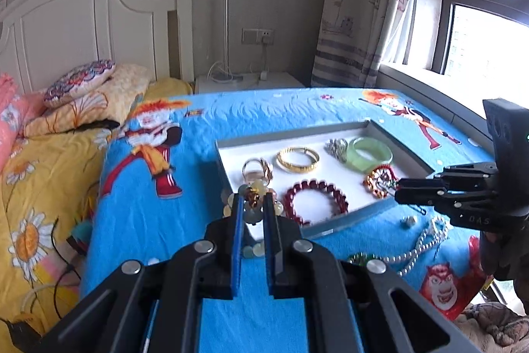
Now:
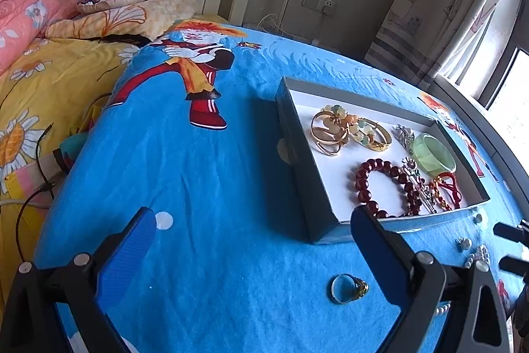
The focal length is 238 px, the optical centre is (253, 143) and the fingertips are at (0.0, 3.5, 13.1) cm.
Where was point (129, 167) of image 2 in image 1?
[125, 236]
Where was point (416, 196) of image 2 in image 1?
[343, 199]
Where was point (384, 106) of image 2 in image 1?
[312, 129]
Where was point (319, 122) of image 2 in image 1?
[249, 167]
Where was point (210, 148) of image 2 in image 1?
[174, 210]
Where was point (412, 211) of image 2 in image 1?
[342, 212]
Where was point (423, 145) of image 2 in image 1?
[353, 150]
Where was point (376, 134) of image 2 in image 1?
[305, 158]
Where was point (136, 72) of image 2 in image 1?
[112, 166]
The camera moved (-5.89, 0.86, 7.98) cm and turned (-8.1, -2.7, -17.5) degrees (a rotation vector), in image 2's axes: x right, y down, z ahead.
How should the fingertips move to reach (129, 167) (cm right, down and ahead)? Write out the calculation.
In image 1: (125, 236)
Lens distortion: too large to triangulate
Depth by eye ≈ 15.2 cm
Right of the camera ≈ -8.8 cm
Down from the camera ≈ 1.7 cm
From the fingertips = (right, down, depth) - fingertips = (-8.8, 1.7, 15.2) - (0.0, 3.5, 13.1) = (-8.8, -1.8, 2.1) cm
Between the fingers? no
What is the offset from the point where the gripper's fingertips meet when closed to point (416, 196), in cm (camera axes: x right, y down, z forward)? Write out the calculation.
In image 1: (343, 199)
Lens distortion: too large to triangulate
Depth by eye ≈ 18.6 cm
Right of the camera ≈ 15.7 cm
Down from the camera ≈ 5.2 cm
From the fingertips = (right, down, depth) - fingertips = (15.7, 5.2, 18.6) - (0.0, 3.5, 13.1) = (15.7, 1.7, 5.5) cm
Between the fingers? no
